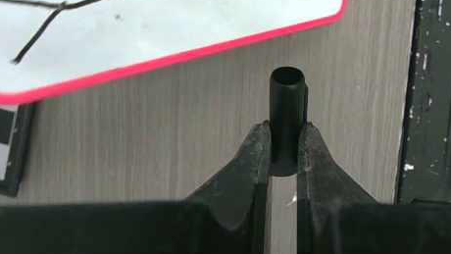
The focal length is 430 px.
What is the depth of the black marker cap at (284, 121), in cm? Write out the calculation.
True size ≈ 1.2 cm
Endpoints: (269, 121), (306, 122)
Size in pixels = √((306 − 269)² + (122 − 121)²) = 37 px
Distance from the camera = focal length × true size ÷ size in pixels = 430 × 1.2 ÷ 37 = 13.9 cm
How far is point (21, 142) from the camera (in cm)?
41.6
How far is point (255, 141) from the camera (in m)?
0.121
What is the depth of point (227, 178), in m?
0.093
